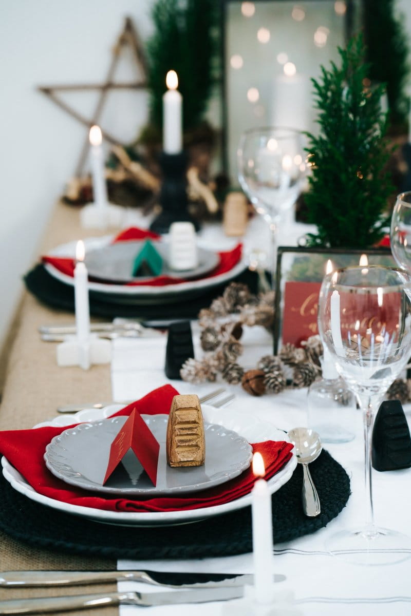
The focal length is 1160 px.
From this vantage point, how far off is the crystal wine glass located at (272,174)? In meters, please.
It's roughly 1.762 m from the lens.
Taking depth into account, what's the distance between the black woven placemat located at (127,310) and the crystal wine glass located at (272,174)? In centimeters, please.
Somewhere around 31.0 cm.
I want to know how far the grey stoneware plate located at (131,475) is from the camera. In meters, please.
1.155 m, roughly.
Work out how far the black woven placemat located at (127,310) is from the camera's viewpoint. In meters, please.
About 1.674 m from the camera.
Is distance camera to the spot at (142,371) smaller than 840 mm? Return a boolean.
False
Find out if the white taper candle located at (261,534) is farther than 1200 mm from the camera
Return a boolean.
False
